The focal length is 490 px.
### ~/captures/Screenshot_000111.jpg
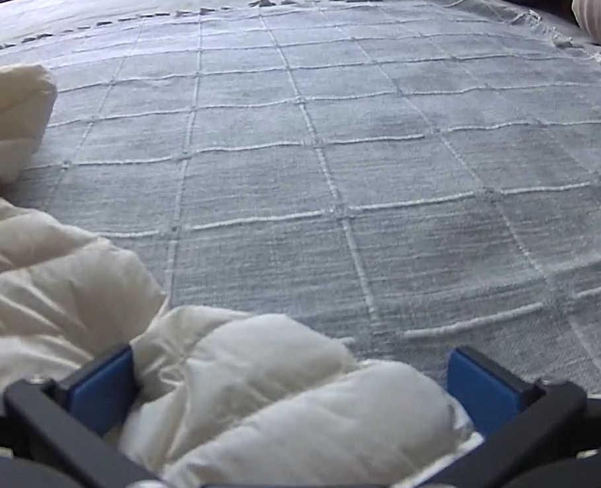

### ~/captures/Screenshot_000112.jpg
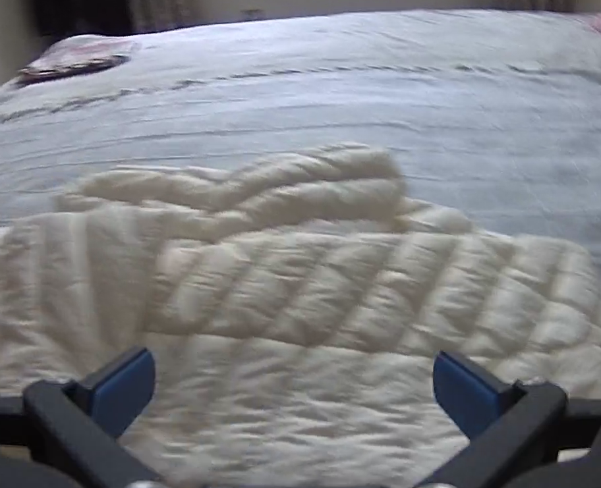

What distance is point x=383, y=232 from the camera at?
Depth: 34.2 centimetres.
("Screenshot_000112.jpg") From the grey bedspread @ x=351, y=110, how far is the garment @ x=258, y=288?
My estimate is 43.4 centimetres.
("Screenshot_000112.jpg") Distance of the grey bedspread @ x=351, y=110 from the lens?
Its depth is about 64.5 centimetres.
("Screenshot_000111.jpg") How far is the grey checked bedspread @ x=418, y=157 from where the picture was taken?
The depth is 25.0 centimetres.
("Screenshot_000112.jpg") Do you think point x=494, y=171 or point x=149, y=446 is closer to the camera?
Closer: point x=149, y=446
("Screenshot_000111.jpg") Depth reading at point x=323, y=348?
Approximately 12.5 centimetres.
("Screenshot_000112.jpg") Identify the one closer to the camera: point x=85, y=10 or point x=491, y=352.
Point x=491, y=352 is closer.
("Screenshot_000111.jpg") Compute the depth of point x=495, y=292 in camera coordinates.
17.0 centimetres, roughly.
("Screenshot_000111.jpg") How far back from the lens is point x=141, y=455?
Approximately 10.1 centimetres.
